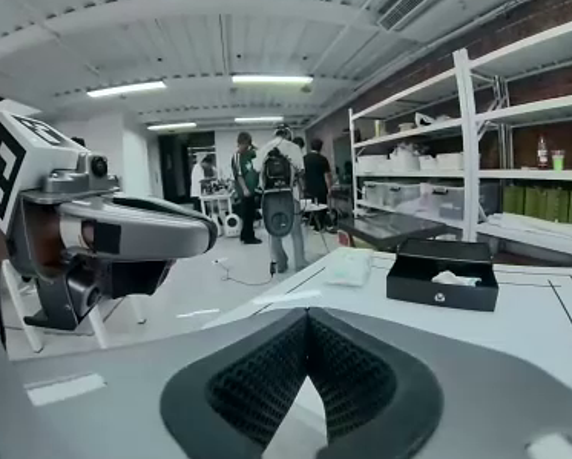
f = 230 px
The camera depth at the spot at pixel 287,36 is 2.41 m.
Straight-line distance, the spot at pixel 218,255 to the spot at pixel 128,336: 1.83 m.
Relative to the camera, the spot at pixel 218,255 sits at a depth of 3.33 m.
In this image, the depth of the spot at pixel 451,65 is roughly 1.83 m.
Between the spot at pixel 417,195 and the spot at pixel 175,48, the one that comes first in depth is the spot at pixel 417,195.
Between the spot at pixel 508,128 and the spot at pixel 451,65, the distance is 1.08 m.
The estimated depth of the spot at pixel 128,336 from the camera is 1.57 m.
The direct distance between the spot at pixel 287,36 and the spot at pixel 417,195 works out to 2.60 m.
